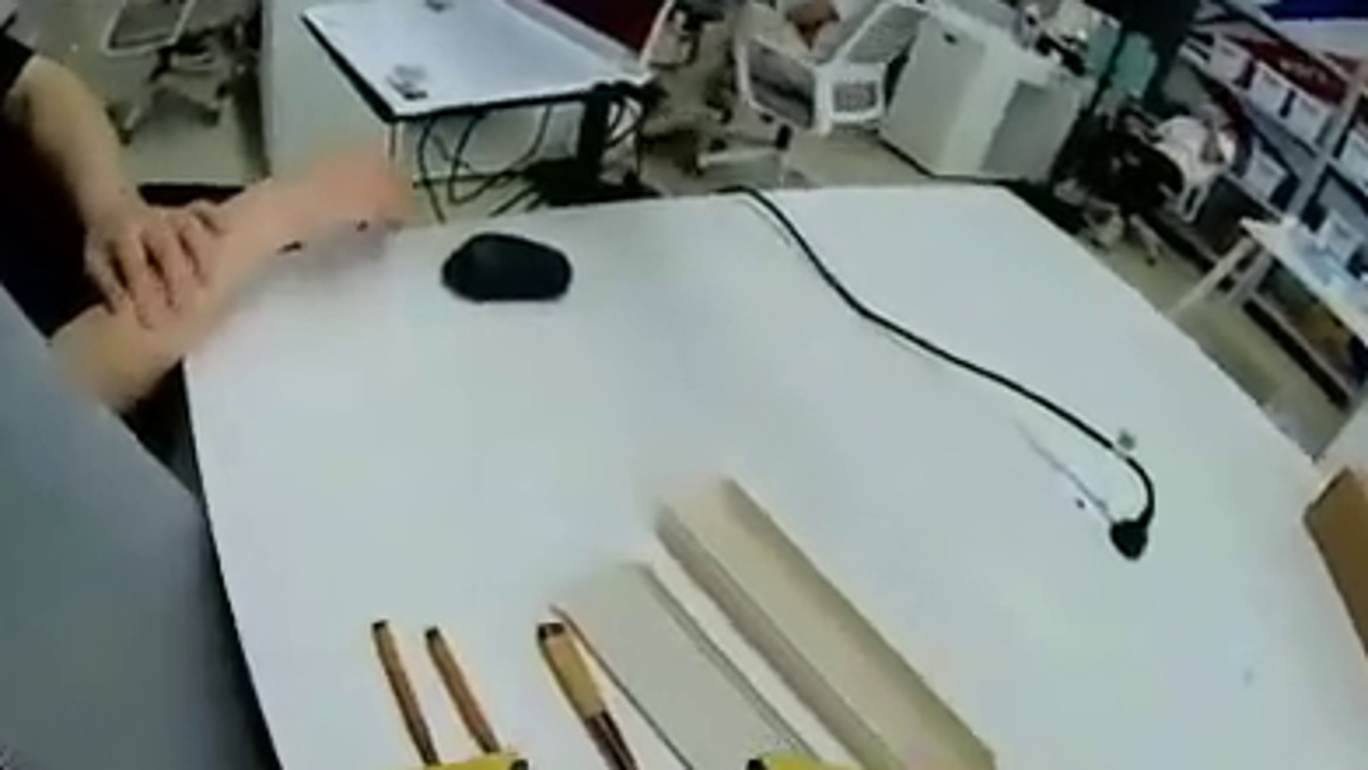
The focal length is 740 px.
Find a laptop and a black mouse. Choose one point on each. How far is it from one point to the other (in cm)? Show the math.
Laptop: at (565, 15), depth ≈ 70.5 cm
Black mouse: at (495, 271), depth ≈ 54.7 cm
Gap across the image ≈ 32.8 cm
Depth gap = 70.5 - 54.7 = 15.8 cm
Straight-line distance = sqrt(gap across the image^2 + depth gap^2) = sqrt(32.8^2 + 15.8^2) = 36.4 cm
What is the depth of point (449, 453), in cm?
44.0
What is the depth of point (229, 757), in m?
0.299
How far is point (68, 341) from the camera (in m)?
0.391
